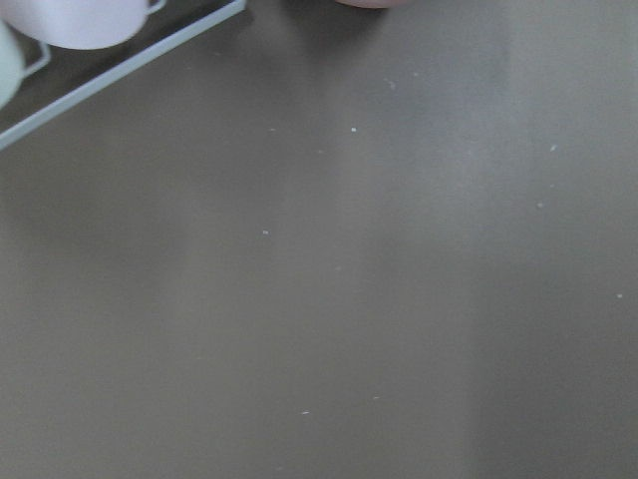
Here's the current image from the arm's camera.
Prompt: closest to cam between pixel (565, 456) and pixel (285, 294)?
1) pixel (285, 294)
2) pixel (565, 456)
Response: 1

